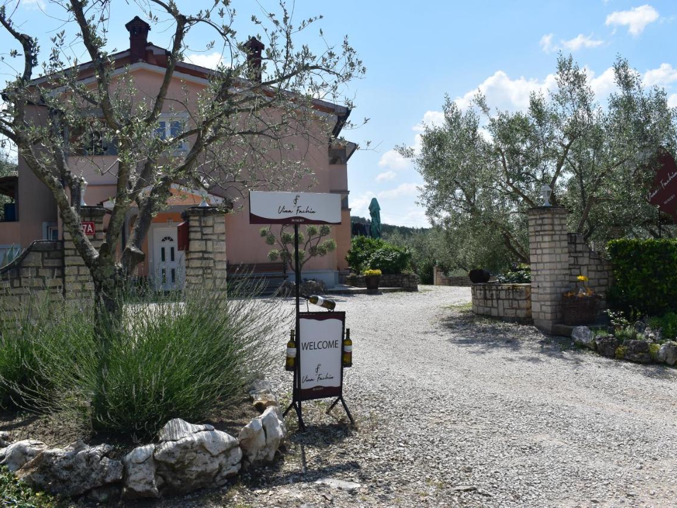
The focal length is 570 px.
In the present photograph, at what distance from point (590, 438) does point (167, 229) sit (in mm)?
15318

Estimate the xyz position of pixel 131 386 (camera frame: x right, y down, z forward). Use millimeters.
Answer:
(-1590, 1018, 4313)

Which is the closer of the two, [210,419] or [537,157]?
[210,419]

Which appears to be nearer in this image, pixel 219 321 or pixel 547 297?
pixel 219 321

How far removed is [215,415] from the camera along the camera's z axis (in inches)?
195

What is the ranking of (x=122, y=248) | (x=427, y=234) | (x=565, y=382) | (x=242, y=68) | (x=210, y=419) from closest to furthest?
(x=210, y=419) < (x=242, y=68) < (x=565, y=382) < (x=122, y=248) < (x=427, y=234)

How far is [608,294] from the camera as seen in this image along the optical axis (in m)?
11.6

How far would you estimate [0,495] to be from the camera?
3.96 metres

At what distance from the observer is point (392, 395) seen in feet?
21.3

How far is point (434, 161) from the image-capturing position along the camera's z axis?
13346mm

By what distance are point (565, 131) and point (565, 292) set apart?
3.41 m

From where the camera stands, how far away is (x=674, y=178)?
11.6 m

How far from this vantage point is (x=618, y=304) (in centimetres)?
1139

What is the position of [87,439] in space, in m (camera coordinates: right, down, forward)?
(-1.93, 1.43, 4.32)

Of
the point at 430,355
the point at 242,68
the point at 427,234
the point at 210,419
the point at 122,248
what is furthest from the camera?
the point at 427,234

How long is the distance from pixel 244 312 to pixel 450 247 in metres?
10.5

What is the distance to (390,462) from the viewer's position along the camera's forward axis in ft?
15.7

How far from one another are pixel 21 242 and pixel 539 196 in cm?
1638

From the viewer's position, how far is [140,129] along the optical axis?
5.28 metres

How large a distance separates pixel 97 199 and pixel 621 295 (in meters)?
14.6

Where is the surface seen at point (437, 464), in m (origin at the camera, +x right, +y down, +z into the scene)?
(0.83, 1.76, 4.75)

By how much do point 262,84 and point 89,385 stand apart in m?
3.58

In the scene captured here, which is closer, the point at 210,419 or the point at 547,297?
the point at 210,419
